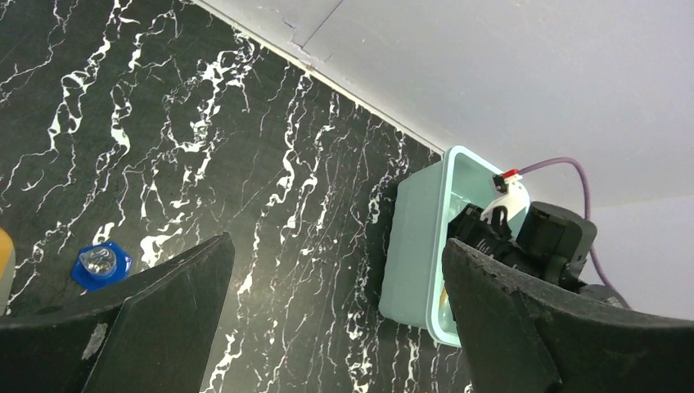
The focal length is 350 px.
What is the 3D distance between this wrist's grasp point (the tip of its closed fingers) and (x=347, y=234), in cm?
43.1

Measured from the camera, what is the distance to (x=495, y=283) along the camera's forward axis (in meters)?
0.098

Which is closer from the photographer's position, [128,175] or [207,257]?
[207,257]

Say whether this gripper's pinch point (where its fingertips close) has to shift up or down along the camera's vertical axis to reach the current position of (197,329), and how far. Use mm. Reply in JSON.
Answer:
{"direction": "down", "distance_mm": 24}

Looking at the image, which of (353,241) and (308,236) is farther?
(353,241)

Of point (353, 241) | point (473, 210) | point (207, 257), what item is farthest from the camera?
point (353, 241)

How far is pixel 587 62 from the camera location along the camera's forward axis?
0.505 metres

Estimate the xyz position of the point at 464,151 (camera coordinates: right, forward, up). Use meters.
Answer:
(0.191, 0.546, 0.076)

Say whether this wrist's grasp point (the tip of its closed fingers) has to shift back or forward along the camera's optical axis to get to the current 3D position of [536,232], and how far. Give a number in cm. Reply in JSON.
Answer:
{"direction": "forward", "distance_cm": 25.9}

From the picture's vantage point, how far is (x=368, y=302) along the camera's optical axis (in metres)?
0.575

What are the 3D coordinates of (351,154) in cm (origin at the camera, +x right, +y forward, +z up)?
(1.9, 61.3, 7.9)

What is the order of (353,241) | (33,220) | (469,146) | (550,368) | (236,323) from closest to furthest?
(550,368)
(33,220)
(236,323)
(353,241)
(469,146)

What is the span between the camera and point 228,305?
1.497 ft

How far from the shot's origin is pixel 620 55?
484mm

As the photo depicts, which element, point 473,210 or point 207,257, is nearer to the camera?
point 207,257

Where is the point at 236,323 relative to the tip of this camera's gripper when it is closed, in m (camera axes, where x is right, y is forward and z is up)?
(-0.133, 0.307, -0.143)

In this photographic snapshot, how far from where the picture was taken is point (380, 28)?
0.522 m

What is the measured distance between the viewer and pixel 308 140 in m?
0.570

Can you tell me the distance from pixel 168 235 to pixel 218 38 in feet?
0.966

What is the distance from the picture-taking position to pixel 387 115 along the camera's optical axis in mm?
677

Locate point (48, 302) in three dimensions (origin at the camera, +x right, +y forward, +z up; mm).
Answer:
(-301, 359, -106)

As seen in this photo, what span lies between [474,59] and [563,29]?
11.9 centimetres

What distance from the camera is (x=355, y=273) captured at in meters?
0.572

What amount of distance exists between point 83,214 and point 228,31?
0.326 meters

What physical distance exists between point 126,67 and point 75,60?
0.170ft

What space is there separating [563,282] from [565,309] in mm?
395

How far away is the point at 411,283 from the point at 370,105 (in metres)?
0.334
